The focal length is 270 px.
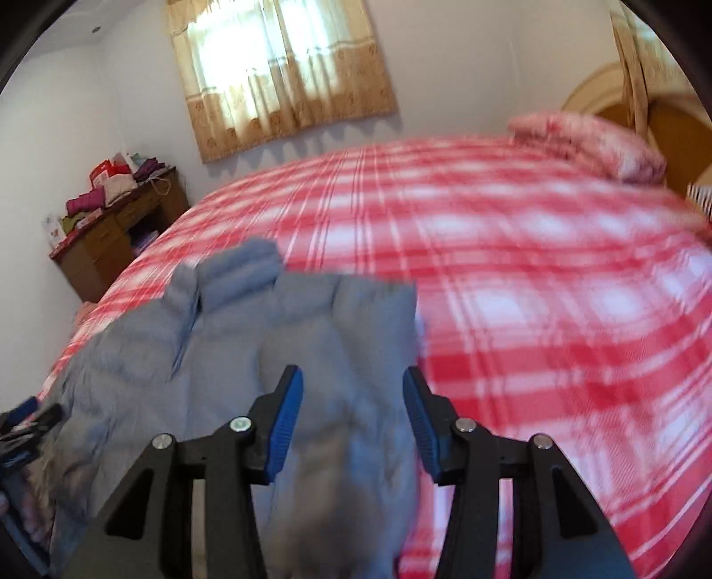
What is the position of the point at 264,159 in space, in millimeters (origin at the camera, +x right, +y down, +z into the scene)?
(-643, -1152, 1860)

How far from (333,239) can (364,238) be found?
5.1cm

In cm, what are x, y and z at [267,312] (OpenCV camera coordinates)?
(-8.3, 0.7, 28.2)

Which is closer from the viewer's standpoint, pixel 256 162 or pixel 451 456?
pixel 451 456

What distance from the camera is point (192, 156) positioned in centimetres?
178.4

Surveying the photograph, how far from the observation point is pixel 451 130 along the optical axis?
159.9 centimetres

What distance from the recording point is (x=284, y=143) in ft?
5.81

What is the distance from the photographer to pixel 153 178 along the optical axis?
5.163ft

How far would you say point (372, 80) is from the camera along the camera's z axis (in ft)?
4.53

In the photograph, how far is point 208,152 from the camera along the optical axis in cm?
171.8

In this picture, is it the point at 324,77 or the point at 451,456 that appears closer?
the point at 451,456

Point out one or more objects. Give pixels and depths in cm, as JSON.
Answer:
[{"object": "sleeve", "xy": [374, 321], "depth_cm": 22.3}]

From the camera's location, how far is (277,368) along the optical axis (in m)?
0.20

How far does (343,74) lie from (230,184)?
1169 millimetres

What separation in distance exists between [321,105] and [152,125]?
1.53 meters

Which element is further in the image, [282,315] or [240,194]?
[240,194]

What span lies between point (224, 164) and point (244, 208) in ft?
5.37

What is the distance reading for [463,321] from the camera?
242 mm
